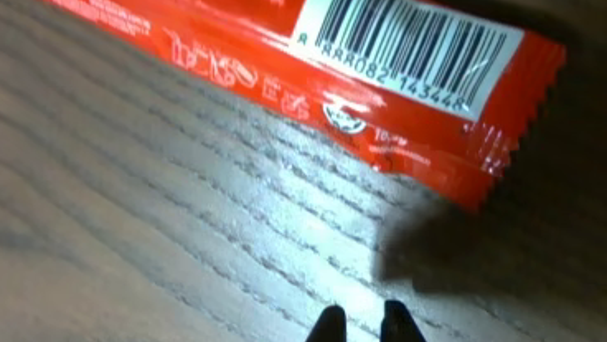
est. length of the small barcode near 431,52:
1.3 inches
width (the small barcode near 431,52):
0.6 inches
